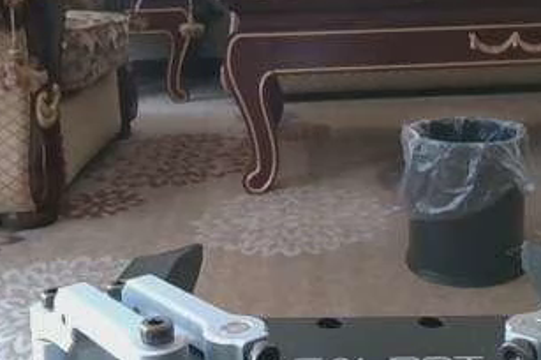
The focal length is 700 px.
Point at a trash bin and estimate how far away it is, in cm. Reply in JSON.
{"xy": [464, 184], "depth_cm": 120.3}
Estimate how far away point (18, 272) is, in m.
1.342
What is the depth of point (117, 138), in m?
2.355
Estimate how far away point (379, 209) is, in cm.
163.4
